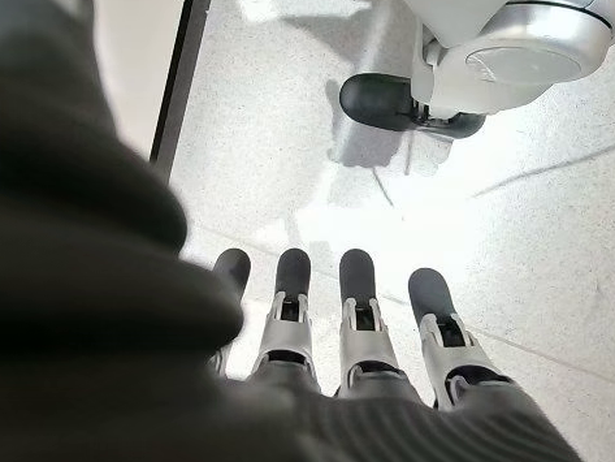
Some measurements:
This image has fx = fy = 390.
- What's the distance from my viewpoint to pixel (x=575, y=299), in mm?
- ~538 millimetres
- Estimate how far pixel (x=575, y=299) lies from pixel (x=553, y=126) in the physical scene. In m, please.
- ~0.234 metres
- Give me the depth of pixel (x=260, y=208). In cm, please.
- ~59.7 centimetres
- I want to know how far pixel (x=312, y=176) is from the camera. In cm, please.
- ~58.3 centimetres
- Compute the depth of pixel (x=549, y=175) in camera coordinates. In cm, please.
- ~53.3 centimetres
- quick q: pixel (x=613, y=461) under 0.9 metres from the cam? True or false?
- True
